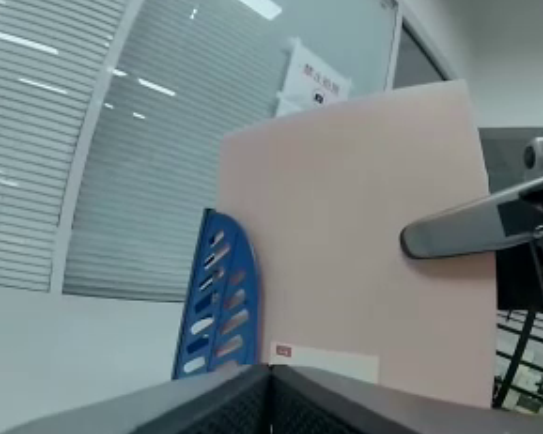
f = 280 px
closest to cam between the file holder @ column 218, row 295 and point column 72, row 100? -> The file holder @ column 218, row 295.
Is point column 205, row 121 less than 100 cm out from the lens? Yes or no? -> Yes.
What distance is the folder @ column 363, row 258 from the camera at? -> 18.9 cm.
